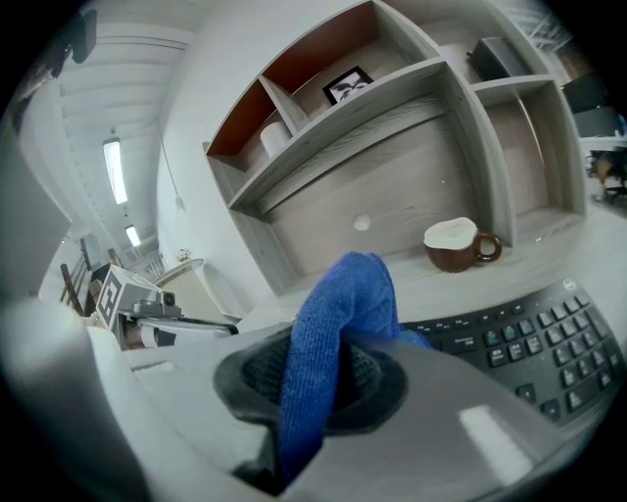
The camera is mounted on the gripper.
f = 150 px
From where the picture was taken, the spot at pixel (x=257, y=346) is about 2.6 in away.
The z-distance from the camera to the cloth at (x=328, y=343) is 3.0 in.
In camera coordinates, the spot at pixel (x=433, y=196) has a depth of 11.2 in.
